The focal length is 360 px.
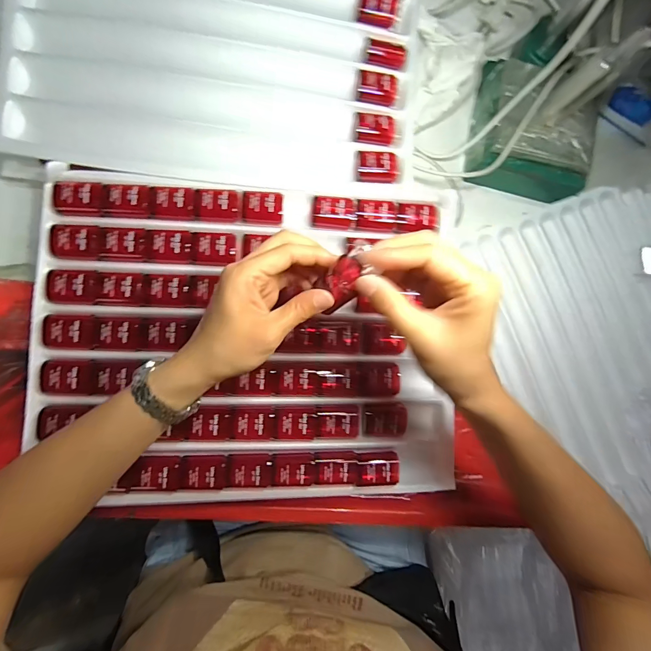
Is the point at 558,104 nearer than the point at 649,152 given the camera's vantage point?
Yes

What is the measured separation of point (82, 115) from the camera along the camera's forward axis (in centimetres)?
38.4

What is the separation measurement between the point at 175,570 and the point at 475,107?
0.629 metres

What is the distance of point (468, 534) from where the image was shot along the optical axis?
0.655 m

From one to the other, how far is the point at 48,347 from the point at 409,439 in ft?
1.139

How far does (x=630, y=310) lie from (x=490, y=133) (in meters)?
0.250

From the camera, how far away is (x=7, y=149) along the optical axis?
1.096 feet

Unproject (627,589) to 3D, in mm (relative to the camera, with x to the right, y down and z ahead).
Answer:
(214, 187, 253)

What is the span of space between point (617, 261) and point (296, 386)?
0.387 m

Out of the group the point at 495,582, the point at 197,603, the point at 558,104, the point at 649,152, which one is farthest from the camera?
the point at 495,582

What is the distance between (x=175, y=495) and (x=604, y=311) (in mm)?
486

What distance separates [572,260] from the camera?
0.397m

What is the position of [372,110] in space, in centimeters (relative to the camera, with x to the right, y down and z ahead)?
(4.9, -22.5, 37.5)

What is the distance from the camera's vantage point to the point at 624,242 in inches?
16.02

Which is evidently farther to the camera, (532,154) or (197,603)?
(532,154)

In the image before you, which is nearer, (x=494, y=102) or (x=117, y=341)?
(x=117, y=341)

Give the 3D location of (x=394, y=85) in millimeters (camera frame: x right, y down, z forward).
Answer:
(72, -249, 371)

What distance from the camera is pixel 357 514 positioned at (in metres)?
0.394

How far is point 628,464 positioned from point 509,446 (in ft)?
0.777

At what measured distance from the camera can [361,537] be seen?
0.411 m

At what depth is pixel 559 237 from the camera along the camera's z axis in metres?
0.397

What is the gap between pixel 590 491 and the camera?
0.869ft

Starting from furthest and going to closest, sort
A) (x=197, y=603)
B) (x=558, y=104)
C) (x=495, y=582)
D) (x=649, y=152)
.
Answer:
(x=495, y=582) > (x=649, y=152) > (x=558, y=104) > (x=197, y=603)
